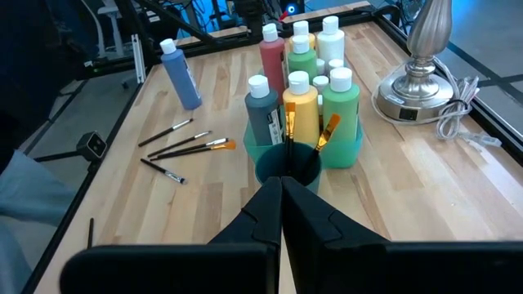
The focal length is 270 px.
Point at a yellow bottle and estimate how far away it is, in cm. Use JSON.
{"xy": [300, 94], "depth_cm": 35.9}
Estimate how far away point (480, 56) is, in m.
1.985
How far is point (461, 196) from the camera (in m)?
0.365
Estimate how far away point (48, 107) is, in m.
2.647
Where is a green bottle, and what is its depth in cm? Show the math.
Position in the image: (300, 57)
Endpoints: (288, 59), (315, 59)
Size in the image = 315 − 288 = 27 px
Real size ≈ 4.7 cm
Distance = focal length × real size ÷ size in the image = 270 × 4.7 ÷ 27 = 47.0 cm
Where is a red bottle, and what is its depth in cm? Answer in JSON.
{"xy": [273, 43], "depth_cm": 50.1}
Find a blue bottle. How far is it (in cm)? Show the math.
Position in the image: (173, 57)
Endpoints: (165, 40), (195, 108)
Size in the image = √((195 − 165)² + (108 − 40)²) = 74 px
Real size ≈ 16.5 cm
Distance = focal length × real size ÷ size in the image = 270 × 16.5 ÷ 74 = 60.2 cm
